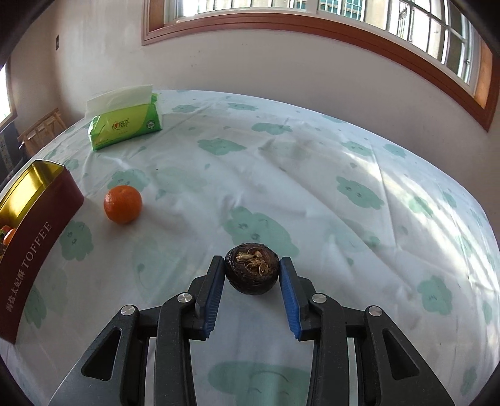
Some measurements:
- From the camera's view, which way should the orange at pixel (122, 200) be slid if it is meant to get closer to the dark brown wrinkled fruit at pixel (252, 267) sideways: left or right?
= right
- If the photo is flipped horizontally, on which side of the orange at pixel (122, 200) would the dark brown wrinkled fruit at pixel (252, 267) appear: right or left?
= left
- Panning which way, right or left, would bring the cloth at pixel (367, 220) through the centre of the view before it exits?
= right
